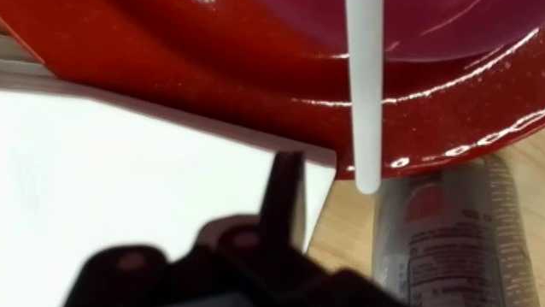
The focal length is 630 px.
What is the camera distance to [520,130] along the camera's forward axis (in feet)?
0.737

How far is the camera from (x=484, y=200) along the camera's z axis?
9.44 inches

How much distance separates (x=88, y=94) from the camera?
0.807ft

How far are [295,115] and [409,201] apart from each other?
0.057 meters

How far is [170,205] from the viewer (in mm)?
273

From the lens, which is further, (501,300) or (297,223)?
(501,300)

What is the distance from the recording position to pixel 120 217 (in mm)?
282

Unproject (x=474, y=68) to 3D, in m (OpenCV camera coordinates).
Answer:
(0.075, -0.031, 0.223)

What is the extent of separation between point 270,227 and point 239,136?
0.126 meters

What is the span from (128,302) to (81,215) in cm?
19.3

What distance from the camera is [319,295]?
93mm

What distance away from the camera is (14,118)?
0.250m

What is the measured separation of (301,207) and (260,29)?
11.9cm

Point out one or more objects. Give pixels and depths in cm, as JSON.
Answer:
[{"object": "red plate", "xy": [88, 11], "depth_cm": 23.6}]

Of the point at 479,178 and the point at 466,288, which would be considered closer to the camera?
the point at 466,288

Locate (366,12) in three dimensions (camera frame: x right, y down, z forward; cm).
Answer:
(2.8, -4.2, 18.2)

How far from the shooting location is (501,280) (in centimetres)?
21.2
